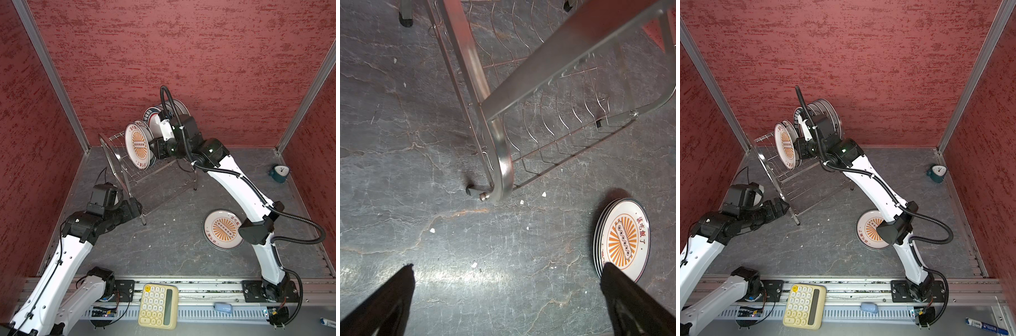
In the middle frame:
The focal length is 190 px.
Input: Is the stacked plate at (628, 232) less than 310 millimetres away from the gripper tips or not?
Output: No
